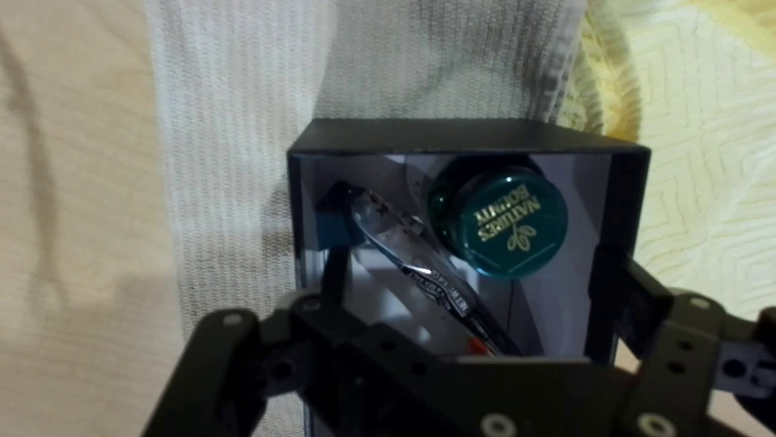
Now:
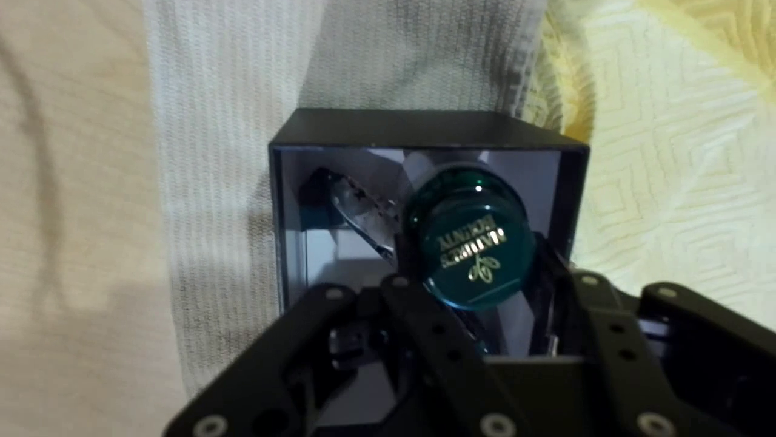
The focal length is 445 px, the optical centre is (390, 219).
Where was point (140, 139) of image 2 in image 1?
[147, 154]
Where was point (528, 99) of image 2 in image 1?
[564, 106]
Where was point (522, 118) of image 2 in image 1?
[558, 125]
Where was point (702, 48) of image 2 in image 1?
[758, 47]
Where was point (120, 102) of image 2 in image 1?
[125, 116]
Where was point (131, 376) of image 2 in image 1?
[140, 402]
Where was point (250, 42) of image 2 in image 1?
[262, 50]
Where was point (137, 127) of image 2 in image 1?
[143, 142]
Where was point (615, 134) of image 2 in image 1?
[658, 142]
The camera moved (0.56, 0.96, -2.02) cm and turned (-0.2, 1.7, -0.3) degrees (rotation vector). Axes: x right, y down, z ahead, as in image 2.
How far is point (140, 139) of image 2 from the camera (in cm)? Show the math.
Match in image 1: (147, 154)
Lens distortion: small
With the camera's turn undone = (147, 154) rotated by (0.2, -1.7, 0.3) degrees = (130, 150)
Shift in y = 150 - 139 = 11 px
Pixels from centre = 150 - 219 = -69 px
Depth = (focal length * move down - pixels from centre * move ahead) / shift = (445 * 0.96 - (-69) * (-2.02)) / 11 = (427.2 - 139.38) / 11 = 287.82 / 11 = 26.2 cm
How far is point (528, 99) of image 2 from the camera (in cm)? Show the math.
Match in image 1: (564, 106)
Lens distortion: small
With the camera's turn undone = (564, 106) rotated by (0.2, -1.7, 0.3) degrees = (550, 106)
Shift in x = 550 - 528 = 22 px
Pixels from centre = 550 - 390 = 160 px
Depth = (focal length * move right - pixels from centre * move ahead) / shift = (445 * 0.56 - 160 * (-2.02)) / 22 = (249.2 - (-323.2)) / 22 = 572.4 / 22 = 26.0 cm
